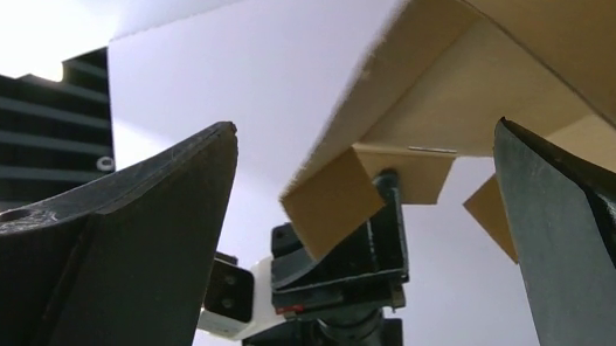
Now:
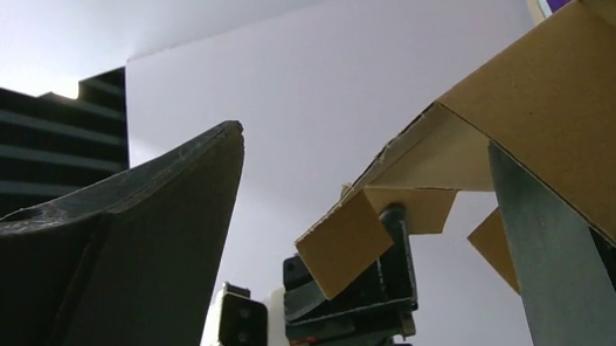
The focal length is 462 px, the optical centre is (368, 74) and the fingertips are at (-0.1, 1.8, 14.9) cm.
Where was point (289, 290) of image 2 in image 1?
[277, 257]
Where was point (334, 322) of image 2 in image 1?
[322, 290]
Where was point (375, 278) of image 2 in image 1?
[366, 248]
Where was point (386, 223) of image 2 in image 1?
[379, 189]
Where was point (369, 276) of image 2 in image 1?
[360, 244]
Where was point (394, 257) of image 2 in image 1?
[386, 227]
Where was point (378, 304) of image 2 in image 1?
[368, 274]
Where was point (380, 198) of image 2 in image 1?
[373, 162]
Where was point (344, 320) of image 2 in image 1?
[332, 289]
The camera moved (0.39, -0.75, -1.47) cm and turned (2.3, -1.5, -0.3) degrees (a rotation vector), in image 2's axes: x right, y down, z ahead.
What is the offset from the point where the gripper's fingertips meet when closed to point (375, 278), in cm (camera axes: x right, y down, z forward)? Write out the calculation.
Same point in image 1: (366, 248)
Lens distortion: small
Corrected for the turn = (366, 248) rotated by (-2.3, 1.5, 0.3) degrees = (377, 270)
Parallax in y = 270 - 278 = -8 px, too small to triangulate
Depth by eye: about 33.7 cm
Right of the camera = (x - centre x) * depth / focal length = (375 - 368) * 33.7 / 462 = 0.5 cm
Down from the camera = (y - centre y) * depth / focal length = (278 - 74) * 33.7 / 462 = 14.9 cm
Offset = (right, down, depth) - fingertips = (0.5, 14.9, 33.7) - (-0.1, 1.8, 14.9) = (0.6, 13.1, 18.8) cm
Would closing now pinch that exact spot? no
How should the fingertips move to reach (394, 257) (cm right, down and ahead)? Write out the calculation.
Same point in image 1: (386, 227)
Lens distortion: small
Corrected for the turn = (386, 227) rotated by (-2.3, 1.5, 0.3) degrees = (398, 248)
Parallax in y = 248 - 257 = -9 px, too small to triangulate
Depth by eye: about 33.2 cm
Right of the camera = (x - centre x) * depth / focal length = (394 - 368) * 33.2 / 462 = 1.9 cm
Down from the camera = (y - centre y) * depth / focal length = (257 - 74) * 33.2 / 462 = 13.2 cm
Offset = (right, down, depth) - fingertips = (1.9, 13.2, 33.2) - (-0.1, 1.8, 14.9) = (2.0, 11.4, 18.3) cm
Would closing now pinch that exact spot? no
